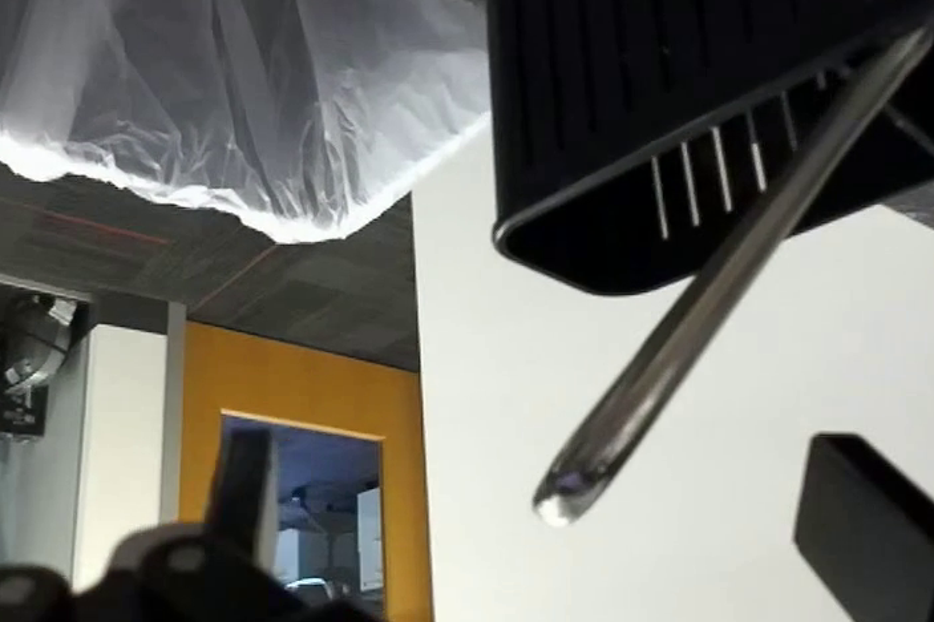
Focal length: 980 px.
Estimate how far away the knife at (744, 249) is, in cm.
18.6
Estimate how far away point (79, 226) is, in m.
2.364
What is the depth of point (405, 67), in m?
0.722
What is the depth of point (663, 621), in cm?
77.6
